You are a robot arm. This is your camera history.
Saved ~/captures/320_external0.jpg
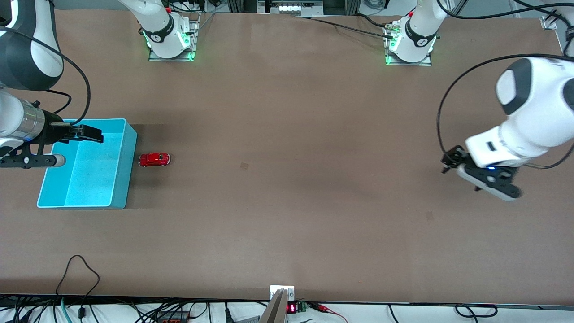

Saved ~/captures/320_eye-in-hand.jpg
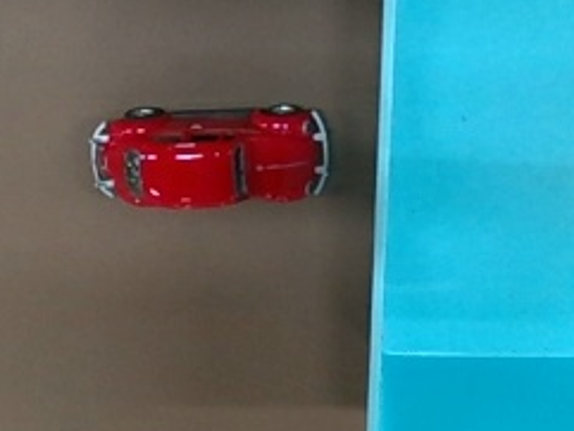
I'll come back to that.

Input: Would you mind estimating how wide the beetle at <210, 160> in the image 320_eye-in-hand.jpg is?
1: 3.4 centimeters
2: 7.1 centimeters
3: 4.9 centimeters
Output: 3
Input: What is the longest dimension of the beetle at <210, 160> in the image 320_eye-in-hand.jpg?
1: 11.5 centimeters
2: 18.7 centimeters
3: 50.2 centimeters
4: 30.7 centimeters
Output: 1
